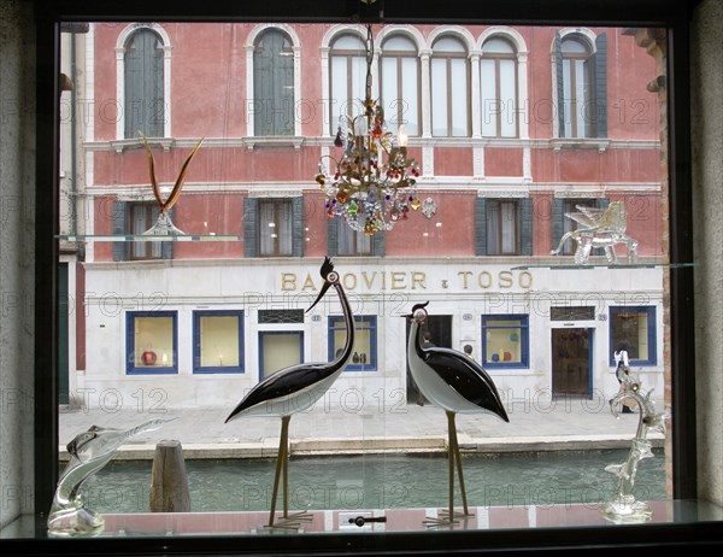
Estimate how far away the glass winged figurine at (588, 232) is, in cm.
244.3
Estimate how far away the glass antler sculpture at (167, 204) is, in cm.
238.5
